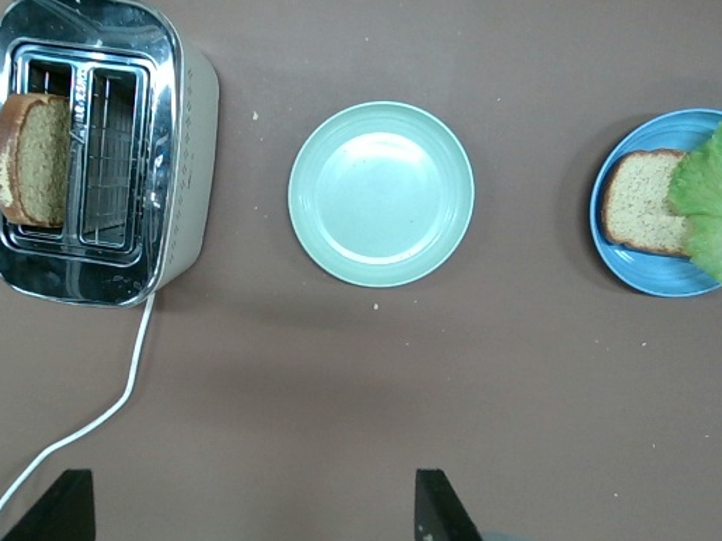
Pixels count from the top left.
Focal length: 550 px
To back away from the toaster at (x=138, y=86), should the gripper move toward the right or left side of the image?
A: left
B: right
Answer:
B
For someone standing in front of the camera and facing it, is the toaster to their left or right?
A: left
B: right
Answer:
B
